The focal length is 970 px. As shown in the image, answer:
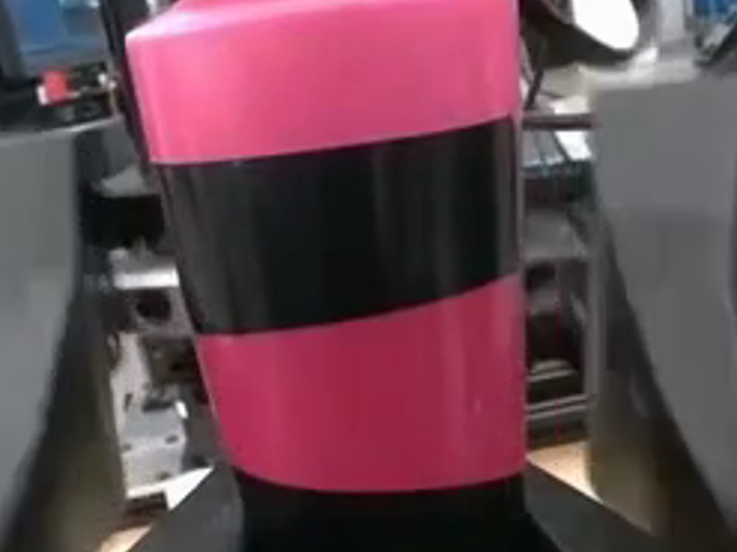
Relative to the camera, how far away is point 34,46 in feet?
2.857

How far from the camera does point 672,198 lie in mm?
128

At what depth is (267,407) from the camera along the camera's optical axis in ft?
0.268

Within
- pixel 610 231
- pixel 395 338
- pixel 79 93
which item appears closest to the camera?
pixel 395 338

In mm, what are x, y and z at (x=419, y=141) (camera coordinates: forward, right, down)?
(76, 4, -10)

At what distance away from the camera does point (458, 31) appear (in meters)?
0.075

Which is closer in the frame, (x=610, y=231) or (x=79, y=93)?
(x=610, y=231)

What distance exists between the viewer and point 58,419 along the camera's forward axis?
0.110 meters

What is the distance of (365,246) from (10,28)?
87.0 cm

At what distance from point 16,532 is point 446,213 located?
53 mm

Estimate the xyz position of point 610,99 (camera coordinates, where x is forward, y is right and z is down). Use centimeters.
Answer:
(13.6, 3.2, -2.4)

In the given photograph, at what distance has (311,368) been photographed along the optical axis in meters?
0.079

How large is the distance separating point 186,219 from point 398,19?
24mm

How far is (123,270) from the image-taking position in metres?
0.156

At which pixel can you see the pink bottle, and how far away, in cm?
[356,341], 7.8 cm

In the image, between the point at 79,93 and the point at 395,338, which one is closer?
the point at 395,338

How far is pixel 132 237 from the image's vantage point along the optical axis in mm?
158
